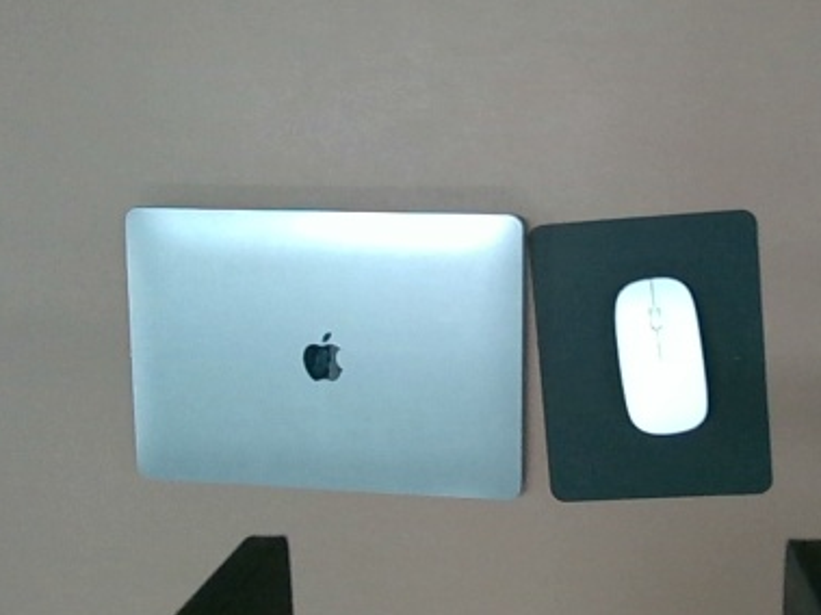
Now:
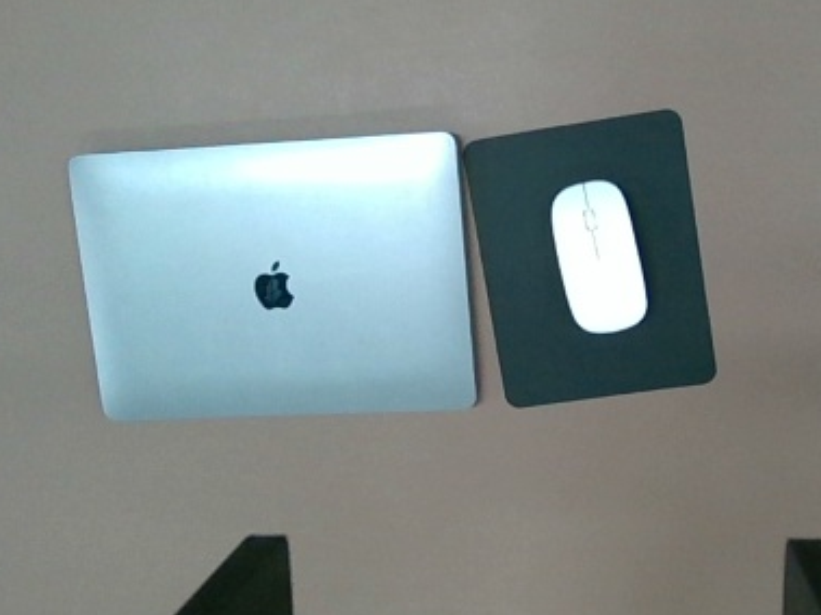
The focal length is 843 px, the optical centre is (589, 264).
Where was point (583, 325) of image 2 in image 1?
[639, 424]
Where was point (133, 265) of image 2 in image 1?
[181, 323]
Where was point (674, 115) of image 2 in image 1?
[750, 217]
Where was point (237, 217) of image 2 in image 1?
[291, 284]
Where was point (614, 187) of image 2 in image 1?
[682, 286]
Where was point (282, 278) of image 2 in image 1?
[332, 350]
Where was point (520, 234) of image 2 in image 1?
[582, 325]
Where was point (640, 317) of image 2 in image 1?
[698, 421]
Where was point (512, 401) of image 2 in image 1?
[558, 495]
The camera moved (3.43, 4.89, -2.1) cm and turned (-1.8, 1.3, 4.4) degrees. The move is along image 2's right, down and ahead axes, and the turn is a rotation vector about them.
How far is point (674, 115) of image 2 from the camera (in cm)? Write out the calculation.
Match in image 1: (750, 217)
Lens distortion: small
With the camera's turn undone = (750, 217) rotated by (1.8, -1.3, -4.4) degrees = (726, 179)
Parallax in y = 179 - 115 = 64 px
Pixels from centre = 179 - 264 = -85 px
Depth = (focal length × move down - pixels from centre × move ahead) / parallax = (843 × 4.89 - (-85) × (-2.1)) / 64 = (4122.27 - 178.5) / 64 = 3943.77 / 64 = 61.6 cm
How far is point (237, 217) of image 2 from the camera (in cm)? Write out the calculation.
Match in image 1: (291, 284)
Lens distortion: small
With the camera's turn undone = (291, 284) rotated by (1.8, -1.3, -4.4) degrees = (271, 281)
Parallax in y = 281 - 217 = 64 px
Pixels from centre = 281 - 264 = 17 px
Depth = (focal length × move down - pixels from centre × move ahead) / parallax = (843 × 4.89 - 17 × (-2.1)) / 64 = (4122.27 - (-35.7)) / 64 = 4157.97 / 64 = 65.0 cm
